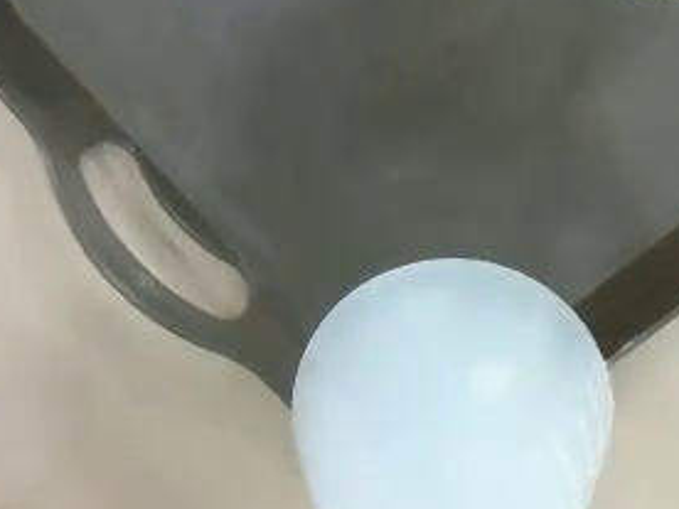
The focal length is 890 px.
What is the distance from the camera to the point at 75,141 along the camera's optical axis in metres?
0.32

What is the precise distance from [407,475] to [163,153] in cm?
21.3

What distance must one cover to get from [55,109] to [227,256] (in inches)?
3.43

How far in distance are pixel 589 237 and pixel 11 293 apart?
236mm

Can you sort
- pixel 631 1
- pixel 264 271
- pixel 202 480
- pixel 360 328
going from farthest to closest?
pixel 202 480, pixel 264 271, pixel 631 1, pixel 360 328

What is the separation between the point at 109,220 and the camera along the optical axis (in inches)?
13.59

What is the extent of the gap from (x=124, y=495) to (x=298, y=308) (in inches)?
4.81

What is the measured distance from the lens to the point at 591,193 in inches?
13.00

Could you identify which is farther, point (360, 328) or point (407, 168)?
point (407, 168)

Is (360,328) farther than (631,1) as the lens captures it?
No

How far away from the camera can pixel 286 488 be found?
376mm

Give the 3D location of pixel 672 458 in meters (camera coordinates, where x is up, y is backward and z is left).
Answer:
(-0.086, -0.361, -0.144)

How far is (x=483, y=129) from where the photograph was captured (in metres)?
0.33

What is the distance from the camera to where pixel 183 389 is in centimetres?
36.6

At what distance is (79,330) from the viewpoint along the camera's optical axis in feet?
1.19

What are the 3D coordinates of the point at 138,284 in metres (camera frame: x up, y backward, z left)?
(-0.010, -0.315, 0.072)

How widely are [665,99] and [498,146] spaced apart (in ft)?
0.22

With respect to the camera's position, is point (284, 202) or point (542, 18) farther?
point (284, 202)

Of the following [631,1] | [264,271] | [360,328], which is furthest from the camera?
[264,271]

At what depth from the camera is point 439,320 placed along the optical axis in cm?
19.9

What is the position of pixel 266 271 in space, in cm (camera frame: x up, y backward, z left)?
(-0.6, -34.7, 2.8)

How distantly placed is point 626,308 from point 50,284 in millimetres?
230

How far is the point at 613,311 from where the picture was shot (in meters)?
0.33
